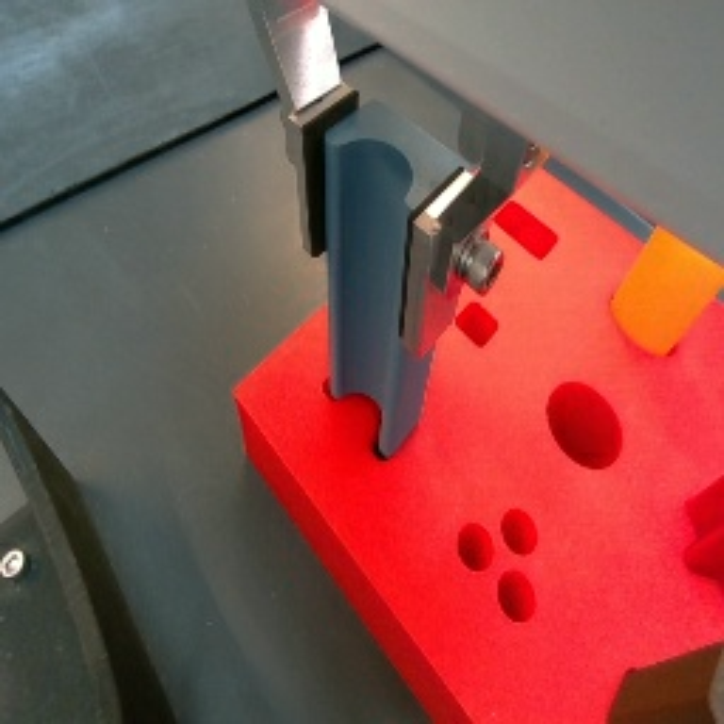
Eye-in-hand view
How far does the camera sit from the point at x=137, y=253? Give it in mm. 304 mm
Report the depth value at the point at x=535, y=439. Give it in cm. 20.3 cm
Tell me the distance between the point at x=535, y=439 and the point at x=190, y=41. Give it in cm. 34.7 cm
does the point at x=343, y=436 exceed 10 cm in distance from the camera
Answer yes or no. yes
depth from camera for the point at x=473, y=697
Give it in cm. 15.6 cm
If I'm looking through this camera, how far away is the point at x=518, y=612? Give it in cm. 18.2 cm
